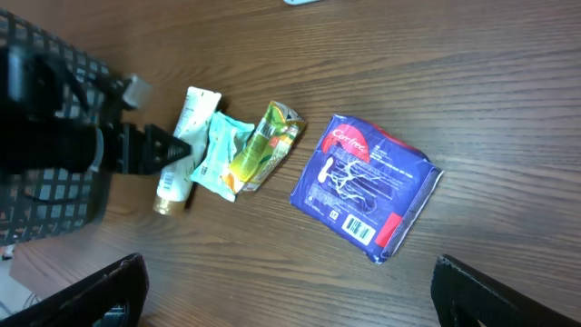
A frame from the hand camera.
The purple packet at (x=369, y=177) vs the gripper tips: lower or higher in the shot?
The purple packet at (x=369, y=177) is higher in the shot.
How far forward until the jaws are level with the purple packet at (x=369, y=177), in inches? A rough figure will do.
The purple packet at (x=369, y=177) is 8 inches ahead.
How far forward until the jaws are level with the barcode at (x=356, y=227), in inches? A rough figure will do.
The barcode at (x=356, y=227) is 7 inches ahead.
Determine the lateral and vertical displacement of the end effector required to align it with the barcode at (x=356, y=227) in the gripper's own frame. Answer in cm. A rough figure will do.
Shift 7 centimetres right and 12 centimetres down.
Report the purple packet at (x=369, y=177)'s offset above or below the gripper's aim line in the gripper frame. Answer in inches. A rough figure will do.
Go 3 inches down.
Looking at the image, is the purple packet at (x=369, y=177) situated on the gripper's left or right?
Right, judging by the image.
